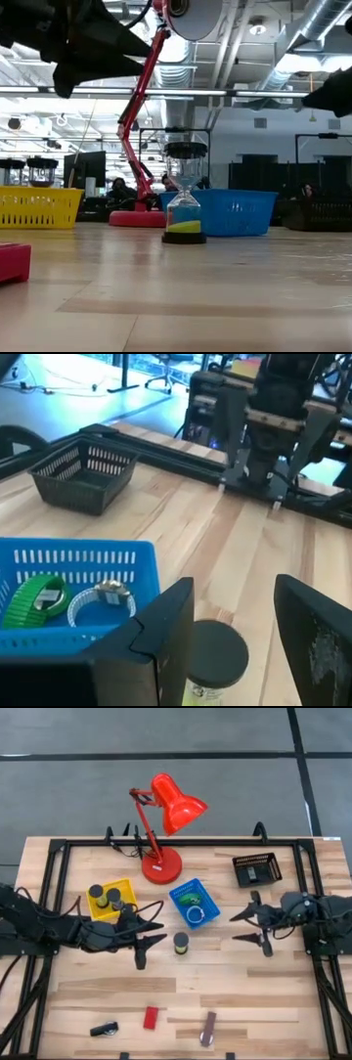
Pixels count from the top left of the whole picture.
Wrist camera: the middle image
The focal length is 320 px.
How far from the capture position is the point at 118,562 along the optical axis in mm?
345

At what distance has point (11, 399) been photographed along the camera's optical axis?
11.366 ft

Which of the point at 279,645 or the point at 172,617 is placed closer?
the point at 172,617

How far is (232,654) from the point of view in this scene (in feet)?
0.63

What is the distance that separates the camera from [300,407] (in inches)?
11.95

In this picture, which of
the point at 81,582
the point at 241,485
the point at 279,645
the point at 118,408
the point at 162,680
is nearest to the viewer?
the point at 162,680

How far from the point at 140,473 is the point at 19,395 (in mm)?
3681

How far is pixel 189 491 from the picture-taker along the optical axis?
576 mm

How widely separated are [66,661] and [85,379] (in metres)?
4.91

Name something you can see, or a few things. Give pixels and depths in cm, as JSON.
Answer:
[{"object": "hourglass cap", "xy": [214, 651], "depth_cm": 19.2}]

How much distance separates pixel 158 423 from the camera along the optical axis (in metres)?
3.46

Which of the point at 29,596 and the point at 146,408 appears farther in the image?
the point at 146,408

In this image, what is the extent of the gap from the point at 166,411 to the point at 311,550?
144.72 inches

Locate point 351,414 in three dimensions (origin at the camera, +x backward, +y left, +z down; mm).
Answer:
(-282, -165, -108)

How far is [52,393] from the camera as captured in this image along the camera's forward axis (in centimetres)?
383.8

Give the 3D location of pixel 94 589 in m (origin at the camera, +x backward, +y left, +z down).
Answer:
(-0.312, 0.077, 0.057)

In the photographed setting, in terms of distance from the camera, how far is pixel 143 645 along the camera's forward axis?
0.202 feet

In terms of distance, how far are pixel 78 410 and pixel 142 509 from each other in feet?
11.09
